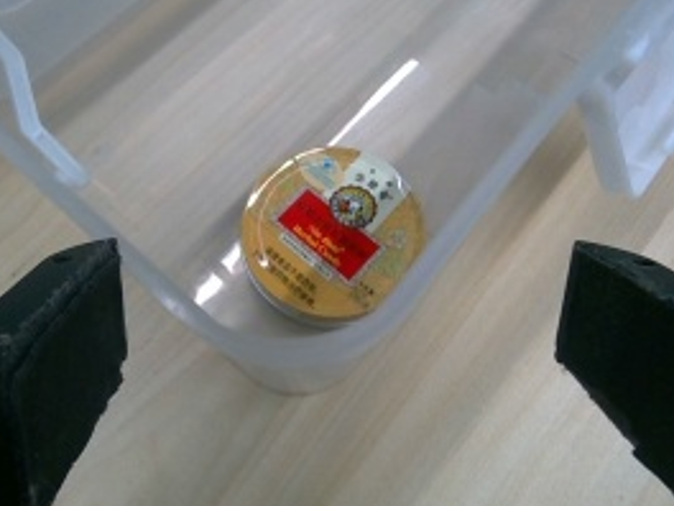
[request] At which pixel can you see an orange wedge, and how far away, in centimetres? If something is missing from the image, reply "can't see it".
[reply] can't see it
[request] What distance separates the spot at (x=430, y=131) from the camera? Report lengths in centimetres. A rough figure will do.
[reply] 26 cm
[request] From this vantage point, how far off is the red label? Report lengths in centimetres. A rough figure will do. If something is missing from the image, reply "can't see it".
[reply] 21 cm
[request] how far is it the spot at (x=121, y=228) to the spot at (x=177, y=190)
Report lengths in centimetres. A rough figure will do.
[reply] 3 cm
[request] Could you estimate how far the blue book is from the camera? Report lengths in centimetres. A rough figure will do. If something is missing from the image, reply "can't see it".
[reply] can't see it
